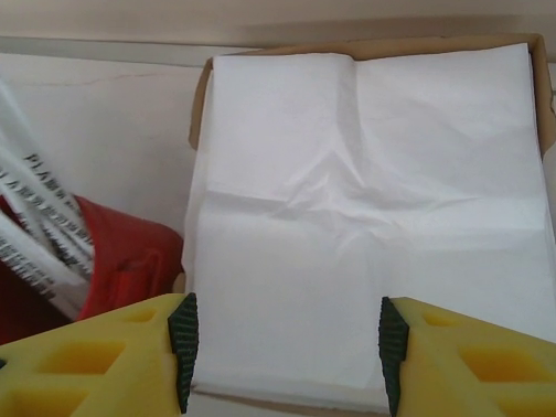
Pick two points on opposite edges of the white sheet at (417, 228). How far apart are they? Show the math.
Real size ≈ 20.8 cm
Edges: (187, 237), (549, 223)
Size in the image = √((549 − 187)² + (237 − 223)²) = 362 px
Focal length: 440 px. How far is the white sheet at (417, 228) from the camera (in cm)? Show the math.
Depth = focal length × real size ÷ size in the image = 440 × 20.8 ÷ 362 = 25.3 cm
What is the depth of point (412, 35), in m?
0.310
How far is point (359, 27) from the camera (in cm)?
31.4
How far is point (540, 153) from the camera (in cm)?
24.2
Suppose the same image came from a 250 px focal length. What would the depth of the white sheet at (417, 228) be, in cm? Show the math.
Depth = focal length × real size ÷ size in the image = 250 × 20.8 ÷ 362 = 14.4 cm
